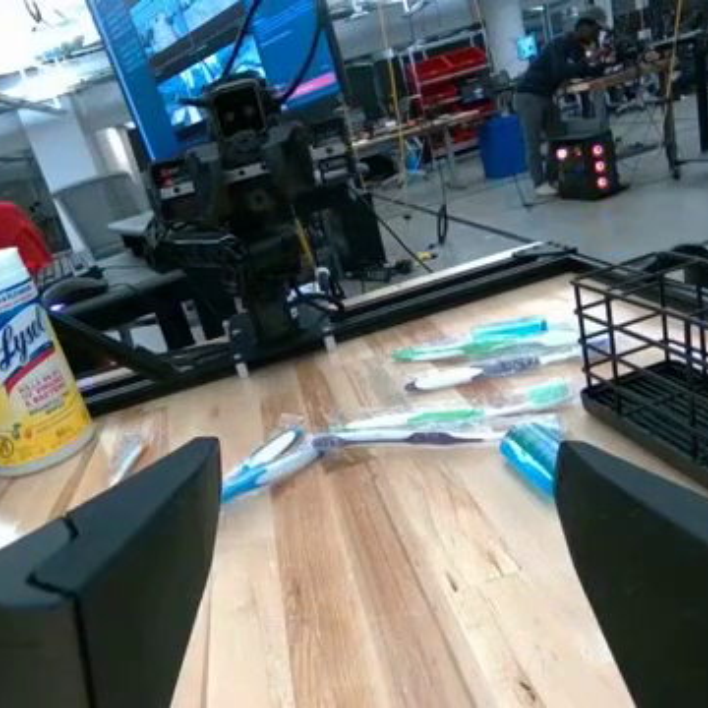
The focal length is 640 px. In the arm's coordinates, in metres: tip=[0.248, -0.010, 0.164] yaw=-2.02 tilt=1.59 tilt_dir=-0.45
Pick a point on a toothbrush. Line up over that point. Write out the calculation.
Toothbrush: at (549, 394)
Where the gripper would land: below the picture
Offset right in the picture ≈ 0.119 m
Offset up in the picture ≈ 0.368 m
Picture right, in the arm's axes = (cos(yaw), sin(yaw)) = (cos(-2.02), sin(-2.02)) = (-0.434, -0.901)
Picture up, in the arm's axes = (-sin(yaw), cos(yaw)) = (0.901, -0.434)
Move = offset right × picture right + offset up × picture up = 0.119 × (-0.434, -0.901) + 0.368 × (0.901, -0.434) = (0.280, -0.267) m
New position = tip + move = (0.248, -0.010) + (0.280, -0.267) = (0.528, -0.277) m
Distance to move = √(0.280² + (-0.267)²) = 0.387 m
Lined up already (within 0.02 m)? 0.387 ≥ 0.02, so no
